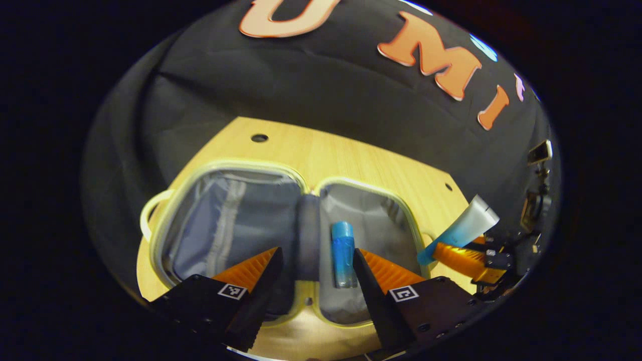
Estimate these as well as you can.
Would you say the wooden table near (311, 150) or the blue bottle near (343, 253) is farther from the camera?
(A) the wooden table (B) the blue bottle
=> (A)
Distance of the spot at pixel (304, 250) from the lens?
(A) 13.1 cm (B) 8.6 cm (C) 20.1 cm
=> (C)
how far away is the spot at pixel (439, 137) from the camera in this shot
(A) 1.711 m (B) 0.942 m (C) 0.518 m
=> (C)
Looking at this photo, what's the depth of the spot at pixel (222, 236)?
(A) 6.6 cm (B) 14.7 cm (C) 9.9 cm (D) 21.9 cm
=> (D)
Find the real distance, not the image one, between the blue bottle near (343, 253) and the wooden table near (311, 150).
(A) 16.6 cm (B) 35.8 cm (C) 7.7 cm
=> (B)
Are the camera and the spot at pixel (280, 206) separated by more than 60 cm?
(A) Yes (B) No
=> (B)
